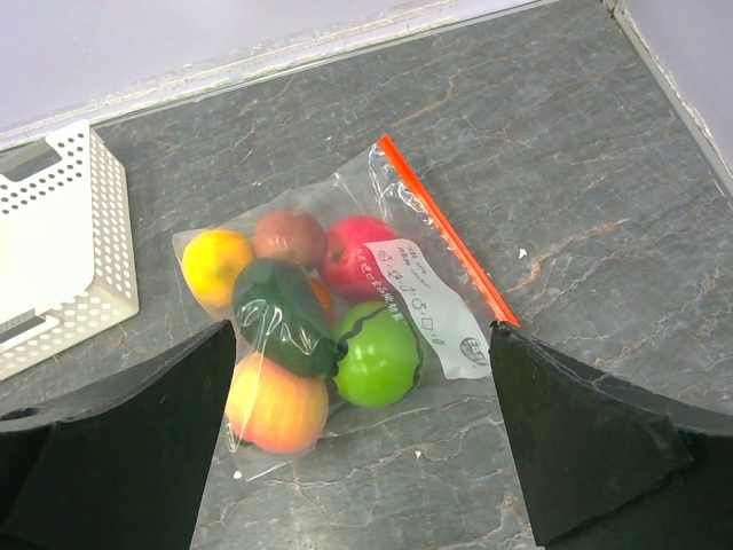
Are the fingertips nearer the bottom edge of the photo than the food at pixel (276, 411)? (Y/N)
N
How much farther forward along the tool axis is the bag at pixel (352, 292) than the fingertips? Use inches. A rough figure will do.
~5 in
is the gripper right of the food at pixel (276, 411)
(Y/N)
Y
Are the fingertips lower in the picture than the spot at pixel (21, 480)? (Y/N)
N
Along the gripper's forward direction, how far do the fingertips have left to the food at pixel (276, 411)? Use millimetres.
~44 mm
